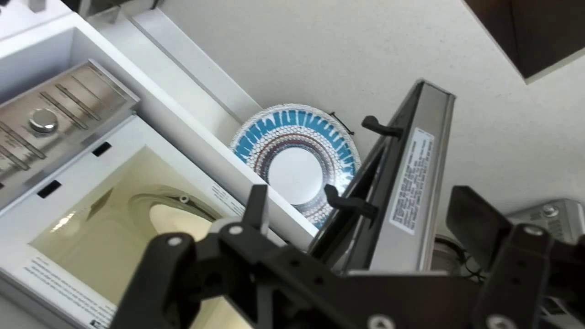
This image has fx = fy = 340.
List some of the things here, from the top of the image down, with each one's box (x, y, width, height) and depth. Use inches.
white shelf: [130, 8, 133, 114]; 39.4 in
white shelf: [0, 14, 317, 235]; 17.9 in
white shelf: [96, 18, 145, 127]; 37.2 in
silver kitchen appliance: [0, 60, 139, 149]; 16.0 in
silver kitchen appliance: [309, 80, 147, 195]; 7.9 in
blue white round placemat: [230, 104, 131, 124]; 39.5 in
silver kitchen appliance: [506, 199, 79, 45]; 33.7 in

